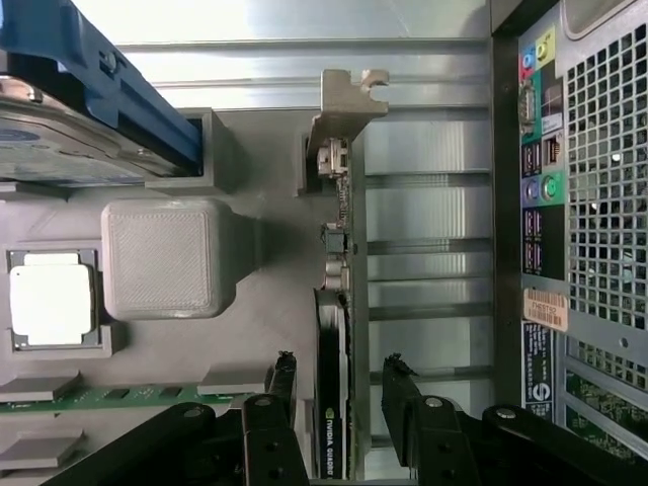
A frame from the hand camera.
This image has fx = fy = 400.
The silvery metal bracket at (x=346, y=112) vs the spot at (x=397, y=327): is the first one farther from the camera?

No.

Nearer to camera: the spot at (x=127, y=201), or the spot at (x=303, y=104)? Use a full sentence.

The nearer to the camera, of the spot at (x=127, y=201) and the spot at (x=303, y=104), is the spot at (x=127, y=201).

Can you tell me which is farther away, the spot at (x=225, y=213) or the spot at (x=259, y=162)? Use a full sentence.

Of the spot at (x=225, y=213) and the spot at (x=259, y=162), the more distant from the viewpoint is the spot at (x=259, y=162).

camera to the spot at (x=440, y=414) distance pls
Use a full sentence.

The spot at (x=440, y=414) lies at roughly 0.097 m from the camera.

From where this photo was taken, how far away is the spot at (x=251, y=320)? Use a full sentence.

In this image, the depth of the spot at (x=251, y=320) is roughly 0.234 m.

